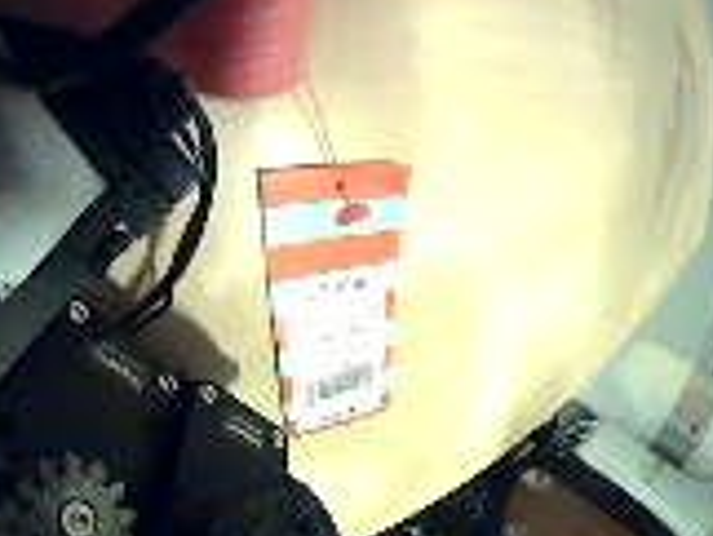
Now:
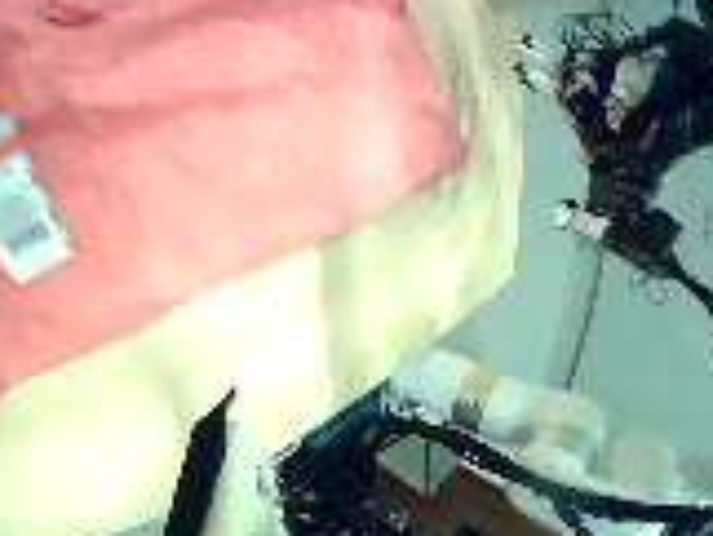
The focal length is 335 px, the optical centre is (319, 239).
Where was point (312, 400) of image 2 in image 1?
[488, 440]
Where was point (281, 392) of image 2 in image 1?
[446, 437]
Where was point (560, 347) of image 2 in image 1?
[712, 336]
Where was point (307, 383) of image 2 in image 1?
[491, 415]
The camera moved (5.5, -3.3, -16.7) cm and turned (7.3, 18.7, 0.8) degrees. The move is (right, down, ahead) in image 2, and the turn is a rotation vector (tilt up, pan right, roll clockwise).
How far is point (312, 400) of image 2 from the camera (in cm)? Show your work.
In image 1: (488, 440)
Lens distortion: too large to triangulate
Estimated depth ≈ 34.5 cm
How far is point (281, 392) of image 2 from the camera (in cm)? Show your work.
In image 1: (446, 437)
Lens distortion: too large to triangulate
Estimated depth ≈ 31.3 cm
